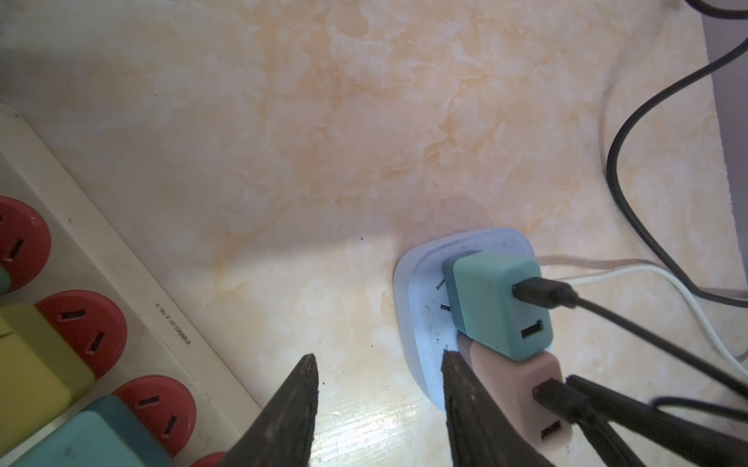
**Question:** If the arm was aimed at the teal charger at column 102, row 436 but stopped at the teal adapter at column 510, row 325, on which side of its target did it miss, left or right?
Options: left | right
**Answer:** right

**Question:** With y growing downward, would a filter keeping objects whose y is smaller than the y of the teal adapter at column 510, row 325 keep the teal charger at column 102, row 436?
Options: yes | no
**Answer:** no

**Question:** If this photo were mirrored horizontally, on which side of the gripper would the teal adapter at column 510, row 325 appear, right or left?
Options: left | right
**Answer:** left

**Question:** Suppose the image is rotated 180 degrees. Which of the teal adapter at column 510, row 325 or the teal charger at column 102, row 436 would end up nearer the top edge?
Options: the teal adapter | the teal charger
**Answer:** the teal charger

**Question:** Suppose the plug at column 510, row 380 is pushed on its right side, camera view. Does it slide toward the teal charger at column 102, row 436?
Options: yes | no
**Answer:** yes

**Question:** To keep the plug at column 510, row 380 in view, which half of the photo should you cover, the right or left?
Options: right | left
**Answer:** left

